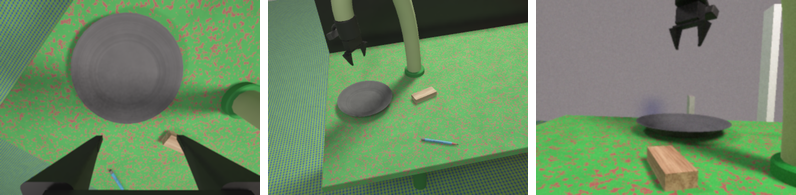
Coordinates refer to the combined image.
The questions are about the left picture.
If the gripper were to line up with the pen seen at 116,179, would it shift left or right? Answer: left
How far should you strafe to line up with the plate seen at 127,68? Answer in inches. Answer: left 0.6 in
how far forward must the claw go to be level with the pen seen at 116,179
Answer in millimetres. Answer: 217 mm
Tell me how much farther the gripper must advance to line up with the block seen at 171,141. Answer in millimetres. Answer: 195 mm
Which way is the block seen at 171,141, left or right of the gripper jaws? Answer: right
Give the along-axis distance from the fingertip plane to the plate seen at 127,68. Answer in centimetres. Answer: 18.7 cm
